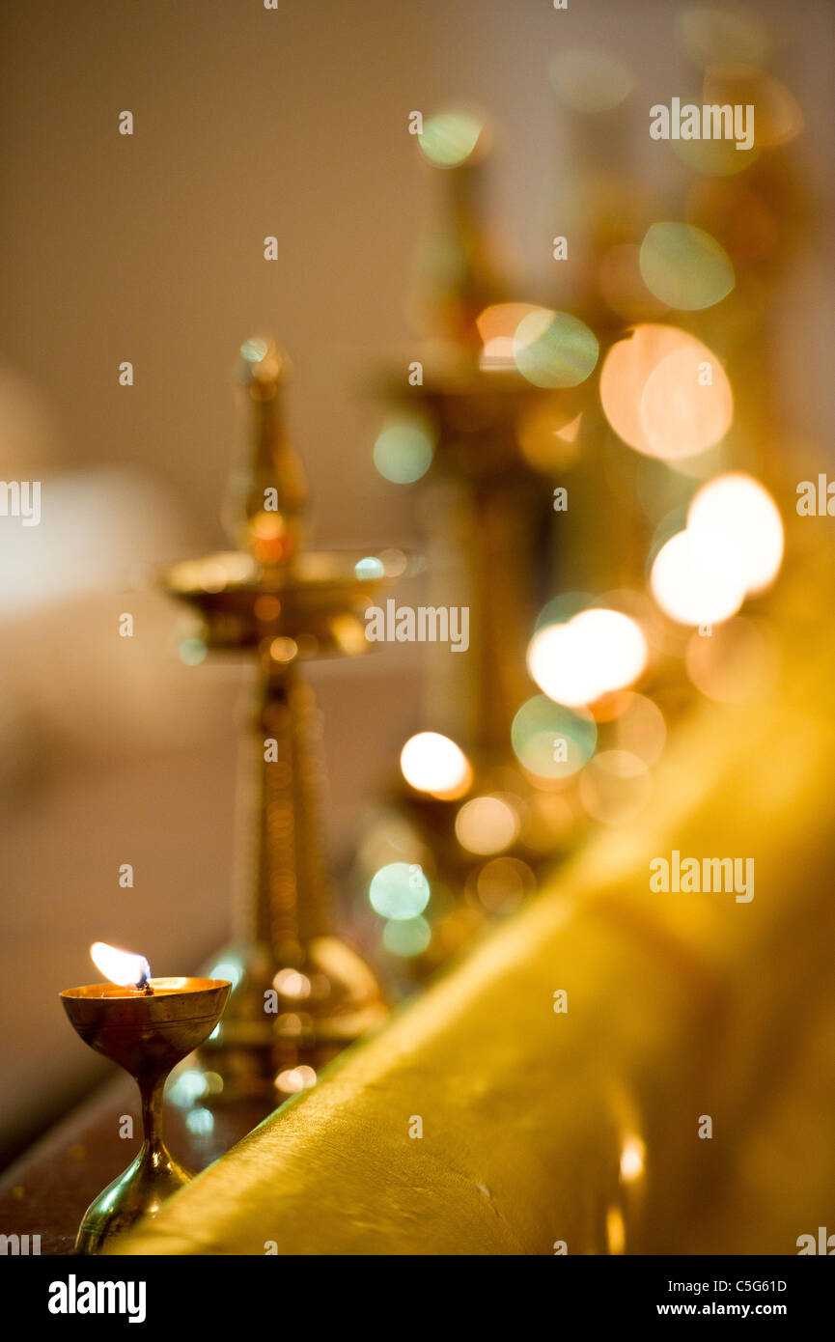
How far away from the viewer does the brass oil lamp seen at (288, 768) sit? Answer in mm. A rough figure will do. Answer in a sentence.
From where the picture was taken, the brass oil lamp seen at (288, 768) is about 666 mm away.

Which is the longer object end to end, the ornate finial seen at (456, 234) or the brass oil lamp seen at (288, 768)? Answer in a sentence.
Between the ornate finial seen at (456, 234) and the brass oil lamp seen at (288, 768), the physically larger object is the brass oil lamp.

Can you estimate how long the blurred brass lamp seen at (481, 533) is? Answer in mm. A rough figure will do. Answer in a sentence.
The estimated length of the blurred brass lamp seen at (481, 533) is 376 mm.

